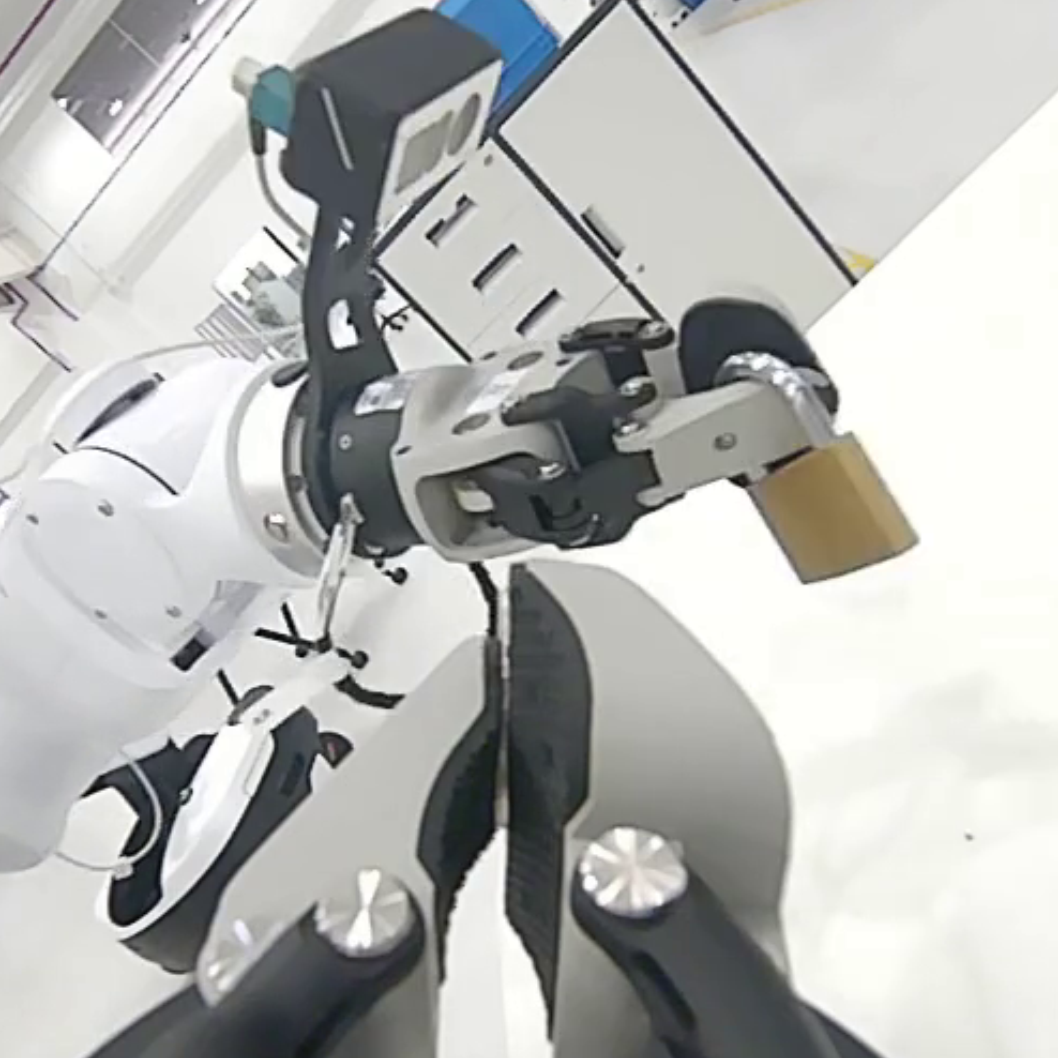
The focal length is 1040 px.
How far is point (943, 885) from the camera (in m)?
0.313
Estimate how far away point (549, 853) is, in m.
0.107
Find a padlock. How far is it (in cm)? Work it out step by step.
Position in the image: (838, 506)
Opposite edges: (800, 458), (864, 569)
Apparent span = √((864 − 800)² + (569 − 458)²) = 128 px
True span ≈ 3.3 cm
Depth = focal length × true span / apparent span = 1040 × 3.3 / 128 = 26.8 cm
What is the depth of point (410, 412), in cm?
30.5
